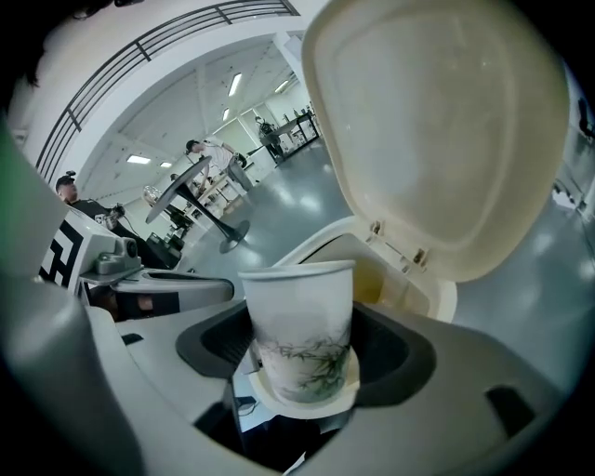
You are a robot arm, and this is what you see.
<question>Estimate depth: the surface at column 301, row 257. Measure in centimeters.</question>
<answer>23.3 cm.</answer>
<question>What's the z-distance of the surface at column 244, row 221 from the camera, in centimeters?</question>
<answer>152.2 cm.</answer>
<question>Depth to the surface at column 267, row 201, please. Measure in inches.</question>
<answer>61.5 in.</answer>
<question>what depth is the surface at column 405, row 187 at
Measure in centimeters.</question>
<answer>10.6 cm.</answer>
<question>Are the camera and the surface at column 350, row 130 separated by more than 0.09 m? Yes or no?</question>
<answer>Yes.</answer>
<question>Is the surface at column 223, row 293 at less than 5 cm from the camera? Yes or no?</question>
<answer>No.</answer>
